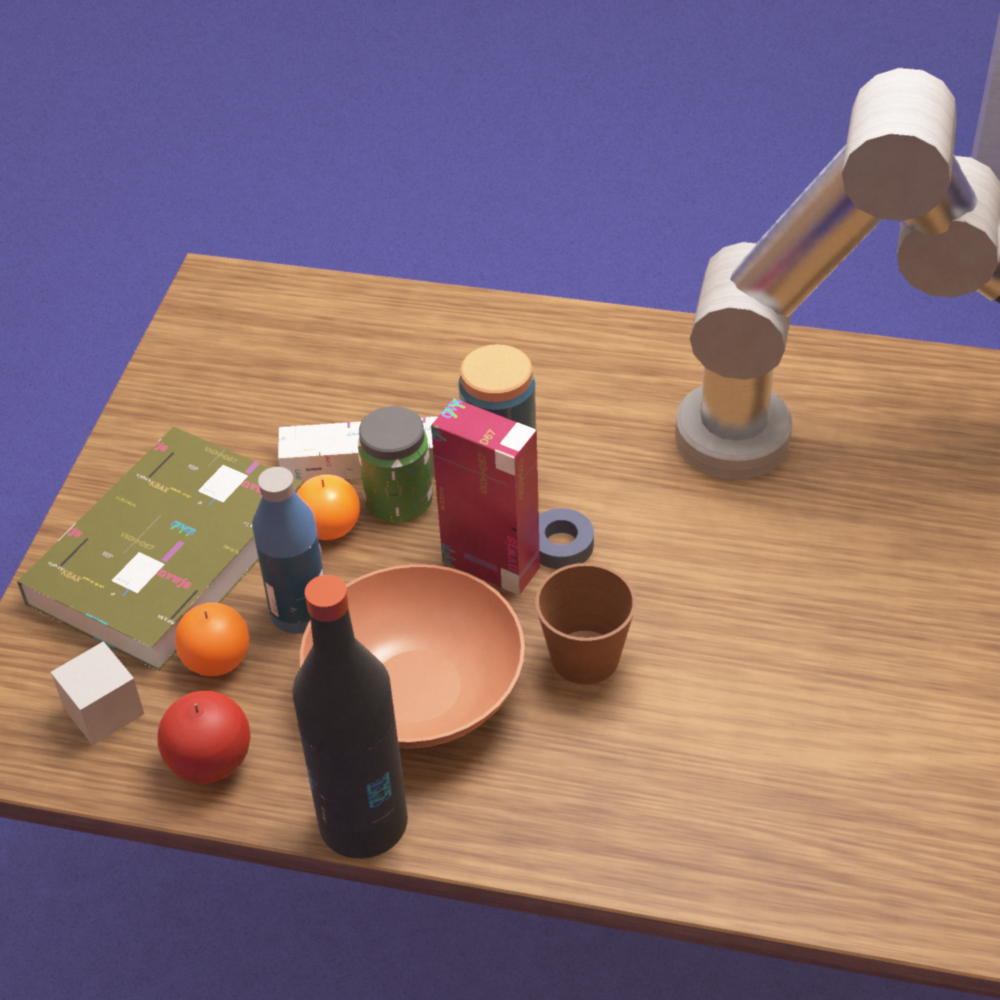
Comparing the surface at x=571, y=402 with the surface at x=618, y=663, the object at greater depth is the surface at x=571, y=402.
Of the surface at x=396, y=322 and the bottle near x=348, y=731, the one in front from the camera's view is the bottle near x=348, y=731.
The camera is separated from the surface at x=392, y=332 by 1.91 meters.
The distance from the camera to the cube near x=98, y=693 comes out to 1.51 meters.
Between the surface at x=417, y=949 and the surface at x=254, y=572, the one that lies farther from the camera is the surface at x=417, y=949.
